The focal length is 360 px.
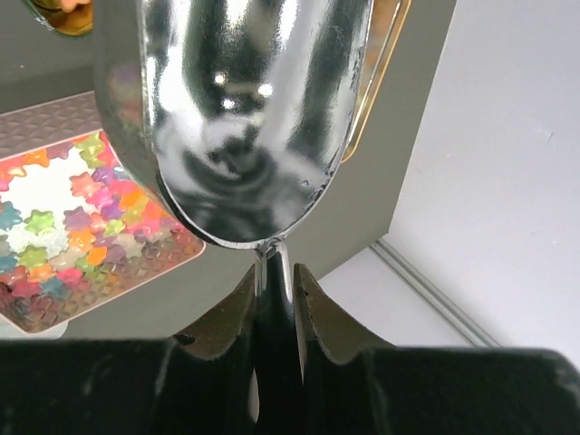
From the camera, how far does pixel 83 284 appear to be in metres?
0.337

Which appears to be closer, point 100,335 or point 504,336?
point 100,335

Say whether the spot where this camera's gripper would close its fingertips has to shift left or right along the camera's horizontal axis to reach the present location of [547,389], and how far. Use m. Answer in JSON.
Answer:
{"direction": "right", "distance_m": 0.027}

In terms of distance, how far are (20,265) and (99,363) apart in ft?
1.099

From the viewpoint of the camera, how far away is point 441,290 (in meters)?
0.756

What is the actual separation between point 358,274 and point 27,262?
63.1 centimetres

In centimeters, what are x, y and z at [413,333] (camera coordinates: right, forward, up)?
(25.0, 71.4, -22.7)

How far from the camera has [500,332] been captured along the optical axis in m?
0.667

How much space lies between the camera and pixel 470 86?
483 millimetres

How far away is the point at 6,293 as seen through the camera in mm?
297

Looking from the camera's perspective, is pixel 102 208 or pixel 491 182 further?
pixel 491 182

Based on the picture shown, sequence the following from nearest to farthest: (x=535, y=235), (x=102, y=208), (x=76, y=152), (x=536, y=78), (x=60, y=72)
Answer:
(x=60, y=72) → (x=76, y=152) → (x=102, y=208) → (x=536, y=78) → (x=535, y=235)

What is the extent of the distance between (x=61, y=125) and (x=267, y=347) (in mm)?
226

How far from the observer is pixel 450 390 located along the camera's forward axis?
0.031 meters

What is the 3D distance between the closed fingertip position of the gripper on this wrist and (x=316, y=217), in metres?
0.419

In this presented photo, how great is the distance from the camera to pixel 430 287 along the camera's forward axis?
76.1 centimetres

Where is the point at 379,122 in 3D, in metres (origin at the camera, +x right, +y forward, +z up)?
(0.127, 0.503, 0.139)

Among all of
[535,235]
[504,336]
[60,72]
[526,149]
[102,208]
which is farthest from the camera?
[504,336]

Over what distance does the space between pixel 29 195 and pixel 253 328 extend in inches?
10.29

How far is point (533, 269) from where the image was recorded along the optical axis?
1.776 ft

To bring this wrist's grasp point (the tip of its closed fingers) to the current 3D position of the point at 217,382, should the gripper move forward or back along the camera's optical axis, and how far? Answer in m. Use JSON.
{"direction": "back", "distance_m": 0.102}

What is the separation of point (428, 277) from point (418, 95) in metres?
0.415

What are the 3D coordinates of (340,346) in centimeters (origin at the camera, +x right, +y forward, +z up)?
(1.0, 6.8, -2.4)

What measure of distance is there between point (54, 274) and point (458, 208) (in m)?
0.585

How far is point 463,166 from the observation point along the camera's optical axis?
0.558 meters

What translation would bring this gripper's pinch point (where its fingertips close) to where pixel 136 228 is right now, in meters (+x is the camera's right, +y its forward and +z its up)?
(-0.144, 0.192, 0.012)

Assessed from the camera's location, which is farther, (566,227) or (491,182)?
(491,182)
